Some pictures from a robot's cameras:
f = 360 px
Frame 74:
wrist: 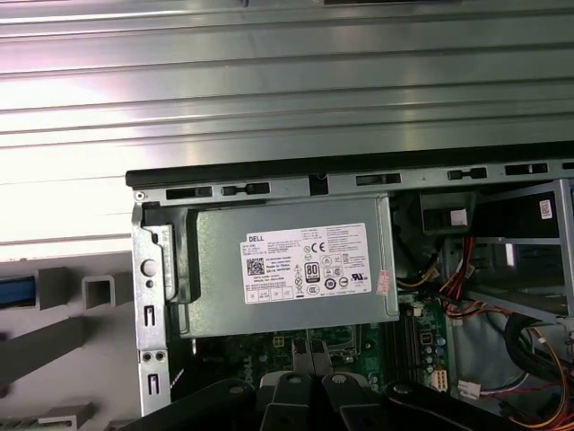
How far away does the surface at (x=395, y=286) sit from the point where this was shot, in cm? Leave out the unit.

21.7

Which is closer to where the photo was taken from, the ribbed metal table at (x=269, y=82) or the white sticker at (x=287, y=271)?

white sticker

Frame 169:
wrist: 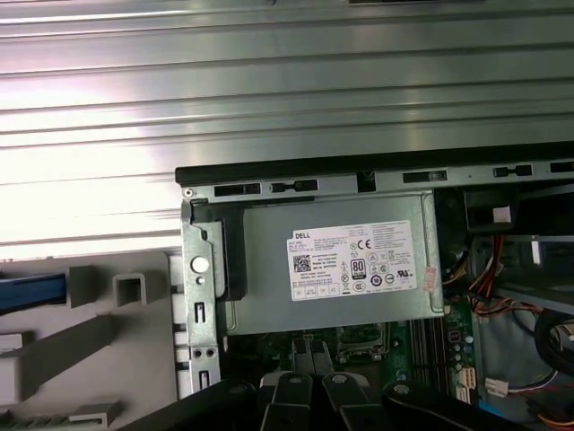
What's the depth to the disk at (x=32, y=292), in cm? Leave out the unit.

28.4

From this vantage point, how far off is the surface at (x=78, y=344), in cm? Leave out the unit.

30.0

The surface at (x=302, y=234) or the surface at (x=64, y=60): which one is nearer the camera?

surface at (x=302, y=234)

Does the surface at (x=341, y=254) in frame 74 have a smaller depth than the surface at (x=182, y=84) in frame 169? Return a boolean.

true

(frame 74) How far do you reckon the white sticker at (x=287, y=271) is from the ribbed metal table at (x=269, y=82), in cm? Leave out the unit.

24.7

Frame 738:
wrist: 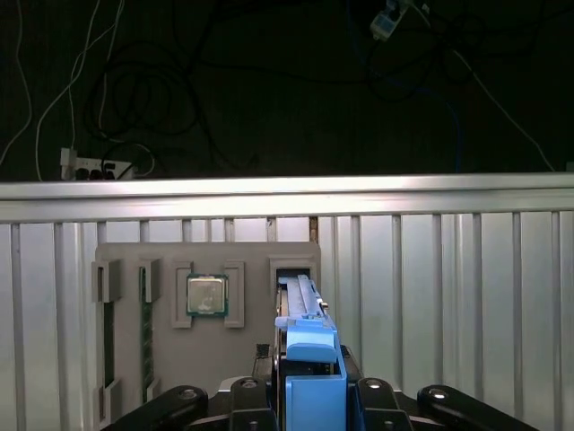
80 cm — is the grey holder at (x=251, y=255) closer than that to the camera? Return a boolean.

true

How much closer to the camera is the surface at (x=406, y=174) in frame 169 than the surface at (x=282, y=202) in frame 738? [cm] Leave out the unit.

12.2

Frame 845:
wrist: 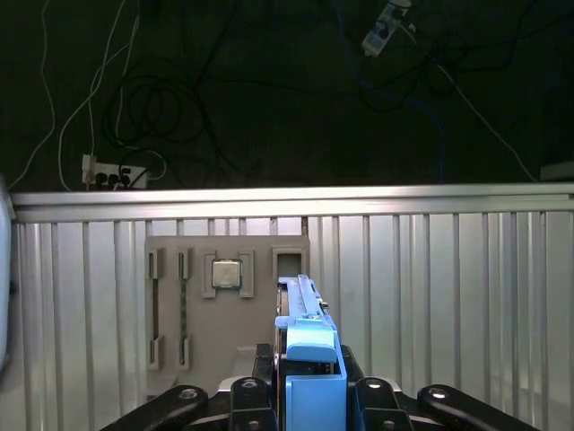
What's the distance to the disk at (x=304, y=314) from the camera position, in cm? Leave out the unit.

15.7

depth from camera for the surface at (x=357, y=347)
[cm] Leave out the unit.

45.8

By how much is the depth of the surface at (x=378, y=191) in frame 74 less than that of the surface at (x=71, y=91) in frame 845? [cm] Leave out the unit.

103.0

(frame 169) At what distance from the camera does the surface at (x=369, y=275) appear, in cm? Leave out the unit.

21.7

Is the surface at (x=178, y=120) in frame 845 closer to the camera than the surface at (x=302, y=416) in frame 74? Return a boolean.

false

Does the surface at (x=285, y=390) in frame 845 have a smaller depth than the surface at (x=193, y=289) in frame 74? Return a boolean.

true

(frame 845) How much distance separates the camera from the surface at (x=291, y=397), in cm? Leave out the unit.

11.7

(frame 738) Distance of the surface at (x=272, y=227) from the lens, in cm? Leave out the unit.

33.4

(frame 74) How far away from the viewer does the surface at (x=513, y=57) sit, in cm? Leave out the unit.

39.2

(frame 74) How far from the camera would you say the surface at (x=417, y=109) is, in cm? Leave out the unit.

38.6

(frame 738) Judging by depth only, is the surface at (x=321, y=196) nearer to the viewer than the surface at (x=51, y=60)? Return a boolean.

true

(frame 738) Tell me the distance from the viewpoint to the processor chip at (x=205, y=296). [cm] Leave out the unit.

31.2

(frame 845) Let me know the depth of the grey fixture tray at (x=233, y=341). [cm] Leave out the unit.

44.5

